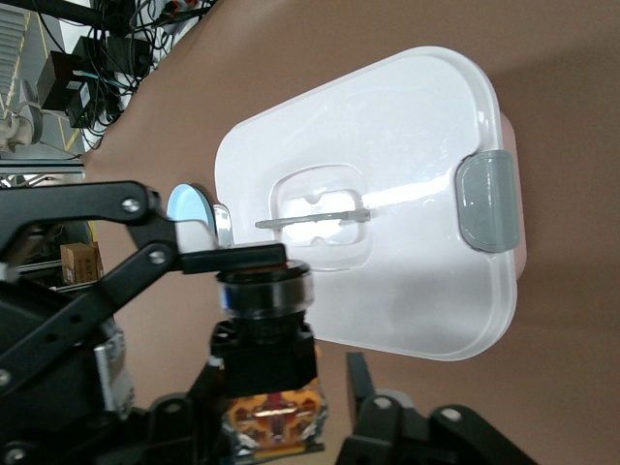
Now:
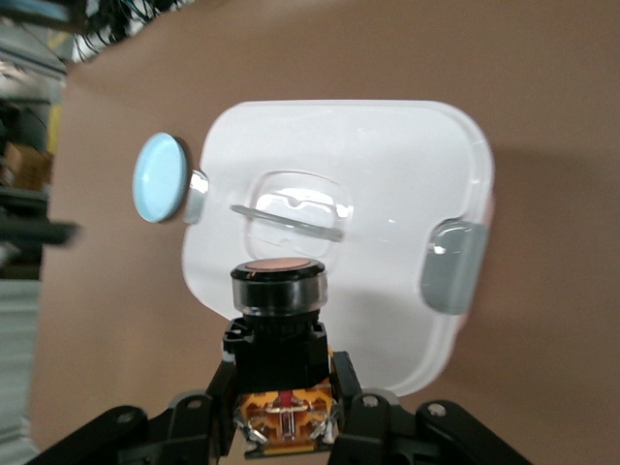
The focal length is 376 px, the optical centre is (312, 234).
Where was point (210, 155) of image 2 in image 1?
[223, 185]
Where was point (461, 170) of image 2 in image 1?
[462, 103]
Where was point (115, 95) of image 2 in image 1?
[129, 167]
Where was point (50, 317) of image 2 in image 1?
[140, 386]
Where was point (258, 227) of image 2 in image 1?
[288, 235]
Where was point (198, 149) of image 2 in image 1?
[212, 186]
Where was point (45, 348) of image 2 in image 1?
hidden
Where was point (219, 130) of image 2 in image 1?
[223, 158]
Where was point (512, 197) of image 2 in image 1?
[531, 115]
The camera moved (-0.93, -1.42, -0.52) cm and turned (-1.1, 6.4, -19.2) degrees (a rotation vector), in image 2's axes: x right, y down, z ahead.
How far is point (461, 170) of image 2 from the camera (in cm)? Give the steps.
Same point in image 1: (462, 103)
Lens distortion: small
Corrected for the turn = (462, 103) rotated by (1.1, -6.4, 19.2) degrees = (451, 149)
Parallax in y = 149 - 170 = -21 px
Pixels from centre = 149 - 234 = -85 px
Depth = (focal length × move down - pixels from centre × move ahead) / parallax = (376 × (-1.42) - (-85) × (-0.52)) / (-21) = (-533.92 - 44.2) / (-21) = -578.12 / (-21) = 27.5 cm
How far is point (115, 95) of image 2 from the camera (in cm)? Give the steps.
Same point in image 1: (129, 167)
Lens distortion: small
Corrected for the turn = (129, 167) rotated by (1.1, -6.4, 19.2) degrees = (110, 88)
Parallax in y = 88 - 95 = -7 px, too small to triangulate
Depth ≈ 97.6 cm
